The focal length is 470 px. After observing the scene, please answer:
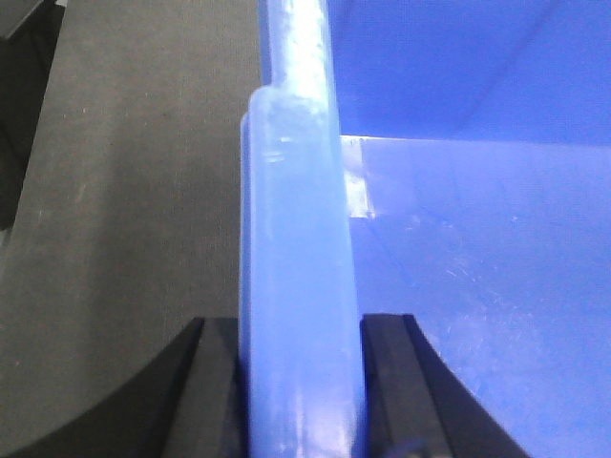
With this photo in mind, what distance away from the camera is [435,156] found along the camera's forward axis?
12.79 inches

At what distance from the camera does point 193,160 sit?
0.522 m

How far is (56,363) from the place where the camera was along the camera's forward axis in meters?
0.398

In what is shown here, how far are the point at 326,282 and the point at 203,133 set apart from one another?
47.7cm

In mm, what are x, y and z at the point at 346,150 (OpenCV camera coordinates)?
(37, -40, 325)

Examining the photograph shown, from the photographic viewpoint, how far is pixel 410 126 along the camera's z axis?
1.031 ft

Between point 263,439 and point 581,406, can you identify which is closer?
point 263,439

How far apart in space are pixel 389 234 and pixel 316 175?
0.704 feet

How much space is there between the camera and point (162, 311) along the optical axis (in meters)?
0.434

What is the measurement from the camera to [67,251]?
456mm

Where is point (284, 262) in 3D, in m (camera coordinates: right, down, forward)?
(-0.001, 0.010, 0.088)

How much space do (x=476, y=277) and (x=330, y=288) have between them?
0.784ft

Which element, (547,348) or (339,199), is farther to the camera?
(547,348)

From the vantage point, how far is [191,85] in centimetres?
58.0

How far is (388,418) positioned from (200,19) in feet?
2.101

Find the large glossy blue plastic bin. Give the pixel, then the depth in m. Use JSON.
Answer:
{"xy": [478, 285], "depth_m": 0.295}

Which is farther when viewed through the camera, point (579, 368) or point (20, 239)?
point (20, 239)

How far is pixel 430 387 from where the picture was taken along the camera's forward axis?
3.16 inches
